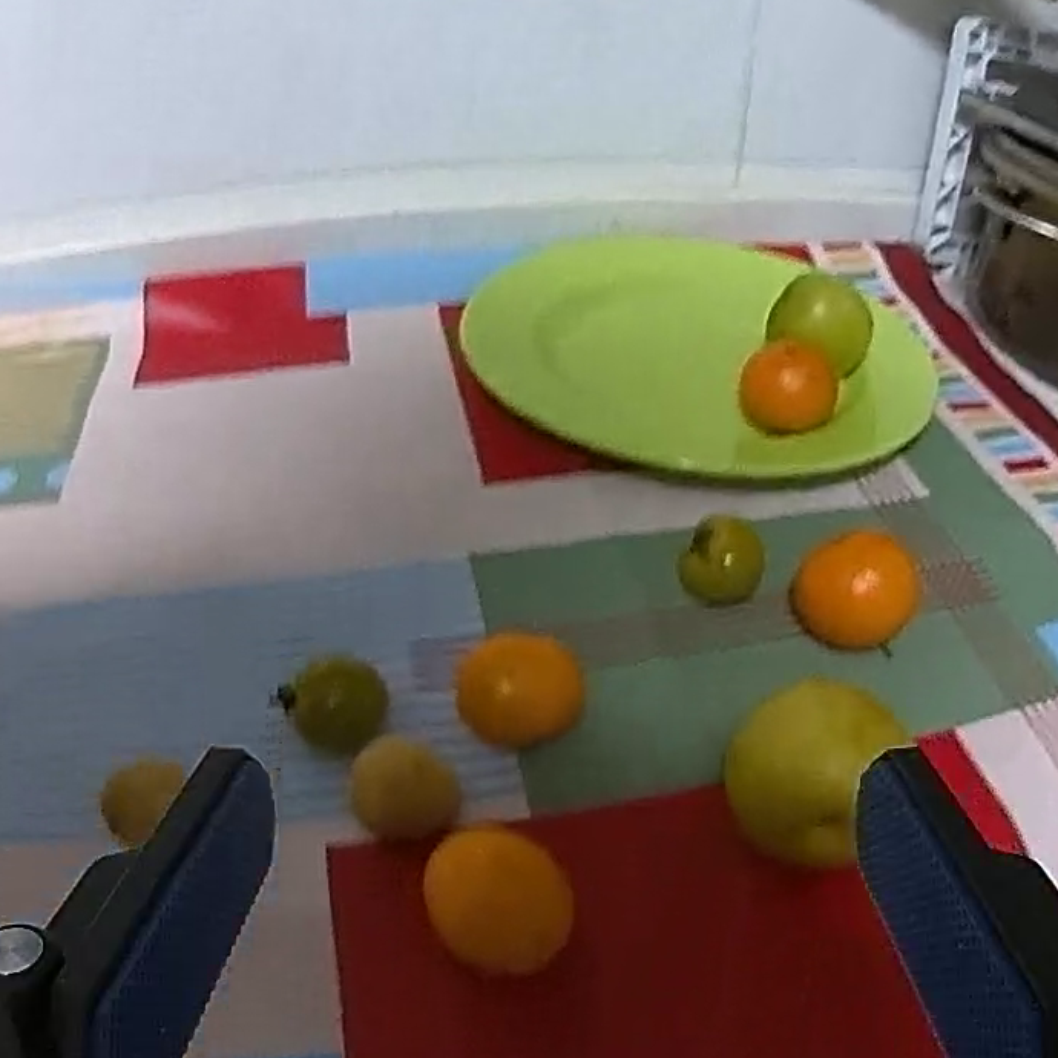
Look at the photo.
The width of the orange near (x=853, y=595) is 4.0 cm.
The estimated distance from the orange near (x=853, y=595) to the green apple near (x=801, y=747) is 7.8 cm.
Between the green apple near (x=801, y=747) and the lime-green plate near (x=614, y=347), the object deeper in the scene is the lime-green plate.
